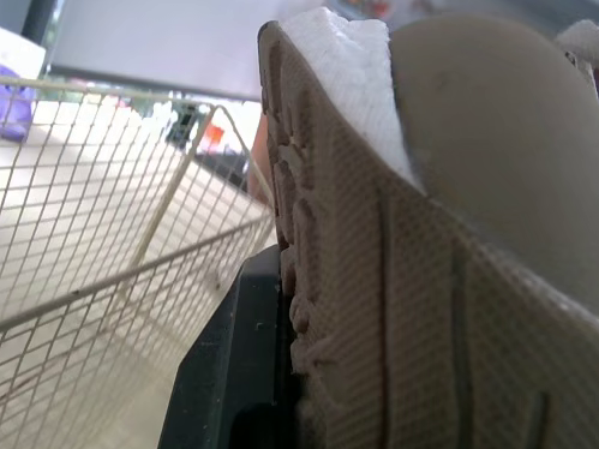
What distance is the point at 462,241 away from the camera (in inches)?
2.12

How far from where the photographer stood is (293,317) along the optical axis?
0.064 m

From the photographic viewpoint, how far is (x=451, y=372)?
0.182ft

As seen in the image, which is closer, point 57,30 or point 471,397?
point 471,397

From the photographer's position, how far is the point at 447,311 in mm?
55

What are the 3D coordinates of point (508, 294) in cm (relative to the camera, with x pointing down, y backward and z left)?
(0.8, -5.2, -2.3)

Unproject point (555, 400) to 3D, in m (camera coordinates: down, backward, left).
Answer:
(0.019, -0.051, -0.027)

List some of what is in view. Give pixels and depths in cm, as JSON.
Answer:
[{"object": "sole", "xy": [408, 330], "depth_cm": 5.7}]

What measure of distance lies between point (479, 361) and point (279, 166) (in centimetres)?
3.7

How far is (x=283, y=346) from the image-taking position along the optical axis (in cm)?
6.4

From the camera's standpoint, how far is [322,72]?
0.063 metres

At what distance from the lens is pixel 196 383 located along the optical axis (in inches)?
2.50

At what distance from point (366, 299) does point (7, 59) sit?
0.577m

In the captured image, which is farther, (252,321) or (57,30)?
(57,30)

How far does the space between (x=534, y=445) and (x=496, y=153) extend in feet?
0.113

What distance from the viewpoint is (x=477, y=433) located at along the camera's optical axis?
0.180ft
